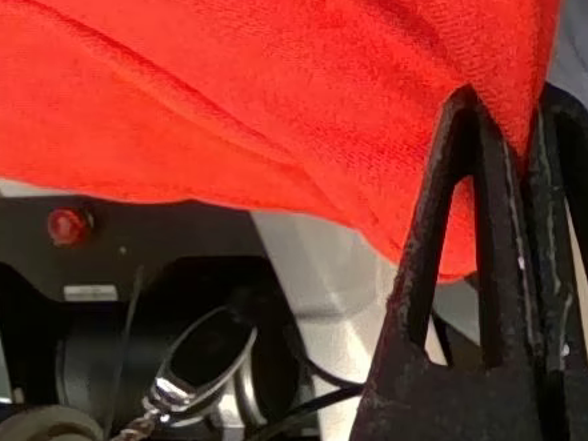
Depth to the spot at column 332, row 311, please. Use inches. About 21.5 in from the camera.
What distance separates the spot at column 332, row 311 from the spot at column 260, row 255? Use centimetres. Looks like 5.9 cm.
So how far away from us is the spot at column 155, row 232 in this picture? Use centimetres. It's roughly 58.8 cm from the lens.
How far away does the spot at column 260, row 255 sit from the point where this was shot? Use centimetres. Roughly 56.0 cm.
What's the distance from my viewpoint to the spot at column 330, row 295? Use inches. It's roughly 21.5 in from the lens.
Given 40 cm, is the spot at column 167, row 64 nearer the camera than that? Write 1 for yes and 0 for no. 1
